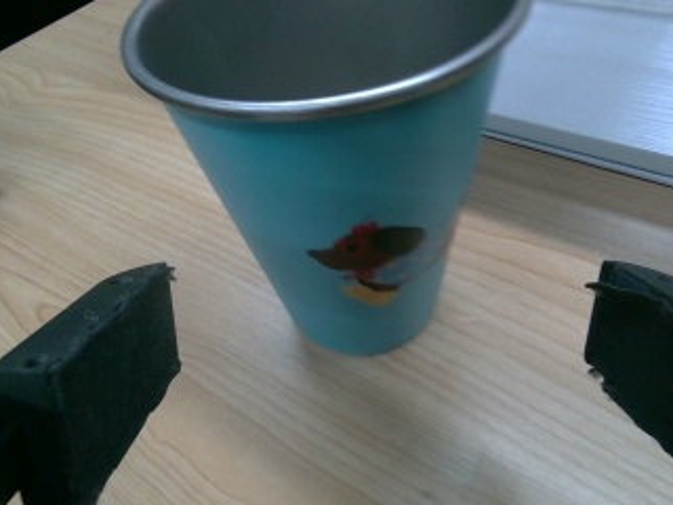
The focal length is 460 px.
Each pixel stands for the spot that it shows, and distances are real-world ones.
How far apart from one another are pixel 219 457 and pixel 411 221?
0.10m

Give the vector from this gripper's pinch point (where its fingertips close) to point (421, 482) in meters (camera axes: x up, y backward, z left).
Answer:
(-0.063, -0.028, -0.016)

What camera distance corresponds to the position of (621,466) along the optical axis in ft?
0.44

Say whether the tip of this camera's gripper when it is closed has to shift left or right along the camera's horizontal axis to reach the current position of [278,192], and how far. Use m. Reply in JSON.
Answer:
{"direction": "left", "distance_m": 0.022}

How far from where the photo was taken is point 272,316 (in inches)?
7.19

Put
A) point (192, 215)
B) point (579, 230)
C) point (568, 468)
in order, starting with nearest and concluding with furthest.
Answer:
1. point (568, 468)
2. point (579, 230)
3. point (192, 215)

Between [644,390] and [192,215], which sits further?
[192,215]

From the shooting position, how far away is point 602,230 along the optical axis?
0.19 meters

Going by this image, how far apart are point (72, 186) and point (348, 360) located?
0.19 meters

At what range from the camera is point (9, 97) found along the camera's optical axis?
32.5 cm

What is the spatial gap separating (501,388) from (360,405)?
0.05 meters

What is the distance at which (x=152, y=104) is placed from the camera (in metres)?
0.29

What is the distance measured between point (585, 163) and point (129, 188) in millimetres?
228

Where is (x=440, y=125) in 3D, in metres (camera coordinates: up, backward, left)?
(0.024, -0.085, -0.020)

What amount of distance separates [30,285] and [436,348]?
184mm

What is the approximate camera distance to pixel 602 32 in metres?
0.26

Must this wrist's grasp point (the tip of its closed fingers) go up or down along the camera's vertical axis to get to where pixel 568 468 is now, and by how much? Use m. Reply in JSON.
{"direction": "down", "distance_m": 0.057}

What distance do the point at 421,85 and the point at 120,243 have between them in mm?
188

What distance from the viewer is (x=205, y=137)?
87 mm

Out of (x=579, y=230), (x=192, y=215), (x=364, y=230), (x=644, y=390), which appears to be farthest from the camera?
(x=192, y=215)

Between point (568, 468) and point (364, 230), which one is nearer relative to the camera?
point (364, 230)

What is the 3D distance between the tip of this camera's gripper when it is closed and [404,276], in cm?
1.5

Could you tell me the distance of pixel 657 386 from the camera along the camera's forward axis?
0.07 m

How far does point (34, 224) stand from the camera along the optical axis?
0.23 m

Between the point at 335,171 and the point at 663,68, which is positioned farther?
the point at 663,68

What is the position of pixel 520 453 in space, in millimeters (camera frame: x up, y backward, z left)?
(-63, -141, -57)

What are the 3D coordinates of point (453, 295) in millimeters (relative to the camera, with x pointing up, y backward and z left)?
(-17, -178, -46)
